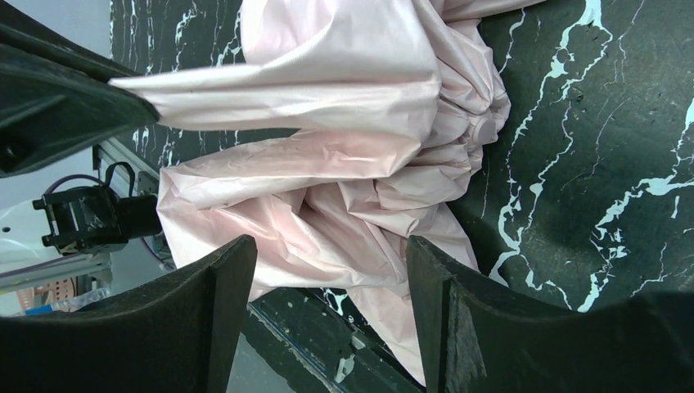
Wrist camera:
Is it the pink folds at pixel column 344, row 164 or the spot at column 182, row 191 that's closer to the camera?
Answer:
The pink folds at pixel column 344, row 164.
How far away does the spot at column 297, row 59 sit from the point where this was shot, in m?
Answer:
0.134 metres.
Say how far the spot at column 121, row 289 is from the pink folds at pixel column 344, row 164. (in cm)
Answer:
78.1 centimetres.
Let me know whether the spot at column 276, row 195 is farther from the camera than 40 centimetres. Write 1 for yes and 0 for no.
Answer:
0
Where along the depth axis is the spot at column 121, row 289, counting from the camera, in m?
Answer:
0.752 metres.
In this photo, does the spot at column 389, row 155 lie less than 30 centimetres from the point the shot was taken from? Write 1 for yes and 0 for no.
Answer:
1
